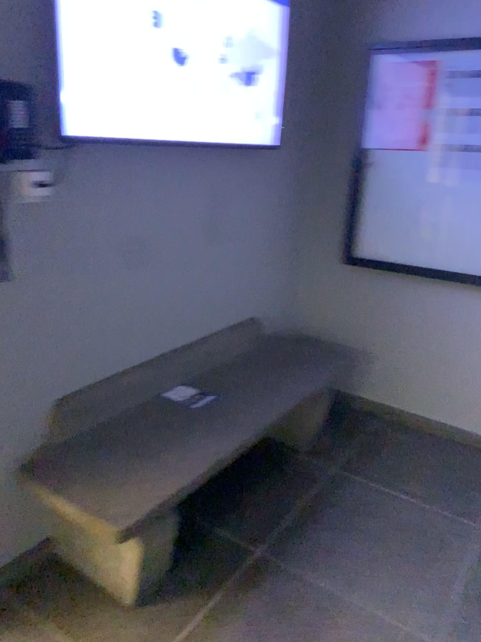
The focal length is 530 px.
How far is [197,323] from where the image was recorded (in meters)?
2.61

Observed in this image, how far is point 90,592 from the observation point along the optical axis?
1.83 metres

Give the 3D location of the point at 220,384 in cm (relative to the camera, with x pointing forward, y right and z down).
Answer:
(242, -9, 32)

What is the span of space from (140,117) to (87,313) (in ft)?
2.40

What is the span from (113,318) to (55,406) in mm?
397

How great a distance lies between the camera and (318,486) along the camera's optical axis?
2.45 meters

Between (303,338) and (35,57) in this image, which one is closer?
(35,57)

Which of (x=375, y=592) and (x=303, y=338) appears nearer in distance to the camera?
(x=375, y=592)

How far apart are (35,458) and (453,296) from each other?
2112mm

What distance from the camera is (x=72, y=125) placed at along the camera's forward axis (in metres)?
1.67

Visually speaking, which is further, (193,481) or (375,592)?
(375,592)

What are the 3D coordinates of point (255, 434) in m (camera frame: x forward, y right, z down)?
(2.09, 0.06, 0.47)

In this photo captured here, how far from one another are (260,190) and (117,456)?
1.62m

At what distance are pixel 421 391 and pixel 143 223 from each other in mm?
1809

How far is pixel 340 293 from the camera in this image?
10.2 feet

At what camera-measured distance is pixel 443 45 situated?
8.19ft

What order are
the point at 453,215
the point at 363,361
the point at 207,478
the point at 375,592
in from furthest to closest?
the point at 363,361, the point at 453,215, the point at 207,478, the point at 375,592

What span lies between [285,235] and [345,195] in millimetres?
412

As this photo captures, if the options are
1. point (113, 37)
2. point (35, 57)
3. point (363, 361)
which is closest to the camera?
point (35, 57)

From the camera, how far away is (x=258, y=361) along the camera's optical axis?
2.69 metres

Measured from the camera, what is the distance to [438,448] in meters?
2.82

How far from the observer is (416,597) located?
73.9 inches

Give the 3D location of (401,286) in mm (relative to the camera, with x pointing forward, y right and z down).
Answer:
(2881, 876, -152)
